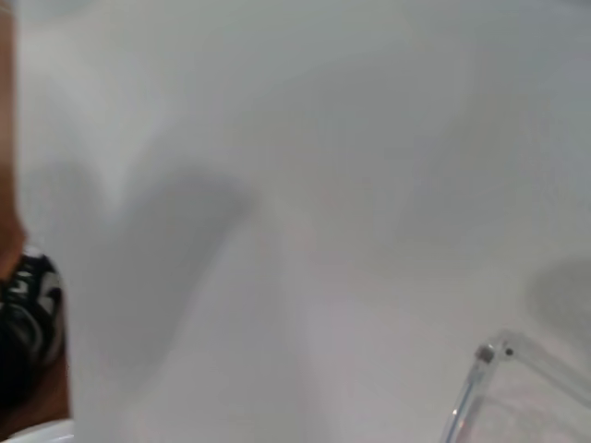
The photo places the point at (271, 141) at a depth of 29.8 centimetres.
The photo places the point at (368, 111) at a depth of 29.5 centimetres.
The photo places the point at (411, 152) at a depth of 28.3 centimetres.
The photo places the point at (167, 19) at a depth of 34.4 centimetres.
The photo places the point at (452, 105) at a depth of 28.8 centimetres.
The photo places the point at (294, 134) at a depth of 29.7 centimetres.
